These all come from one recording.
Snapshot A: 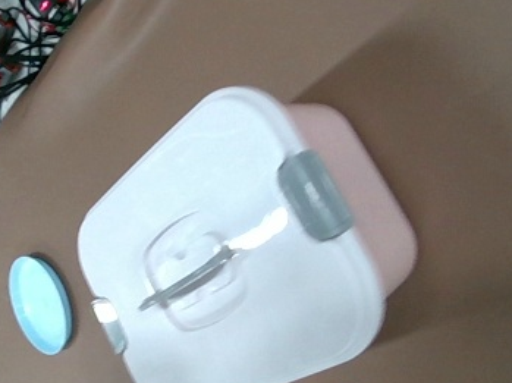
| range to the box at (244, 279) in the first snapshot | 480 mm |
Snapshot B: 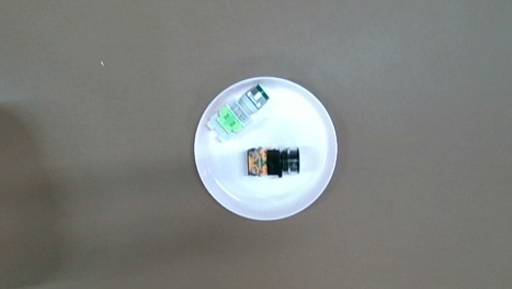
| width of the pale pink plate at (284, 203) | 185 mm |
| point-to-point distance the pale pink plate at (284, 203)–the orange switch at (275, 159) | 66 mm |
